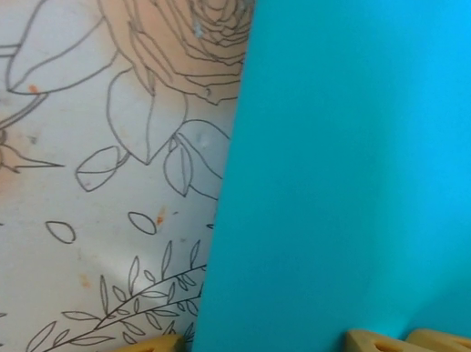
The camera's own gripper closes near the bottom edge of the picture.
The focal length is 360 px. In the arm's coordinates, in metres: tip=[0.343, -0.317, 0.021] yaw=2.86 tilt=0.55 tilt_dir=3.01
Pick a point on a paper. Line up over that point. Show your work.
Paper: pixel (378, 179)
Going straight down, the gripper lands at: (263, 349)
Gap right in the picture ≈ 0.027 m
Gap up in the picture ≈ 0.043 m
Picture right, in the arm's axes = (cos(yaw), sin(yaw)) = (cos(2.86), sin(2.86)) = (-0.961, 0.278)
Picture up, in the arm's axes = (-sin(yaw), cos(yaw)) = (-0.278, -0.961)
Move = gap right × picture right + gap up × picture up = 0.027 × (-0.961, 0.278) + 0.043 × (-0.278, -0.961) = (-0.038, -0.034) m
New position = tip + move = (0.343, -0.317) + (-0.038, -0.034) = (0.305, -0.351) m
Distance to move = √((-0.038)² + (-0.034)²) = 0.051 m
Lined up before moving (within 0.02 m)? 0.051 ≥ 0.02, so no
